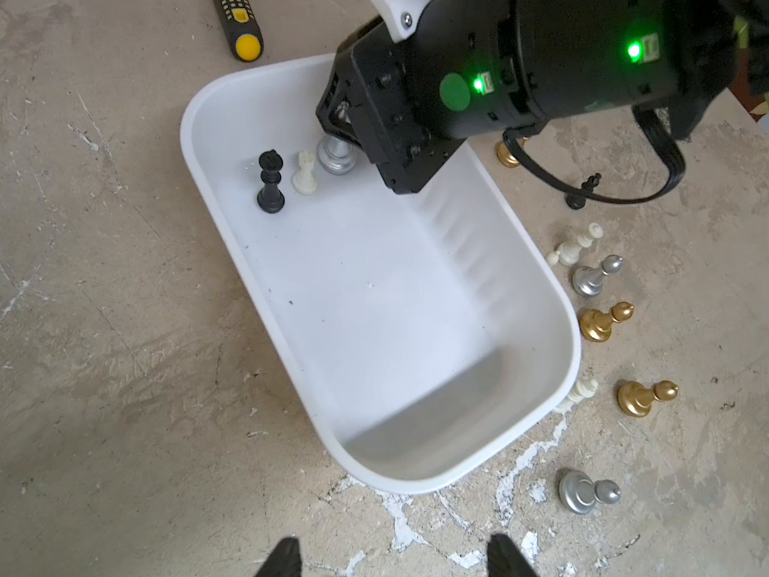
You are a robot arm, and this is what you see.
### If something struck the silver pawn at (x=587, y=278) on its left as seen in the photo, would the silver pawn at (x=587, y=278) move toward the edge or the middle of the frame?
the edge

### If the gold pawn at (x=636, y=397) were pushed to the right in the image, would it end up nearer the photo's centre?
no

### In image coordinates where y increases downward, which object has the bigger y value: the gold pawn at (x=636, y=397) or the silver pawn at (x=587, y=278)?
the gold pawn

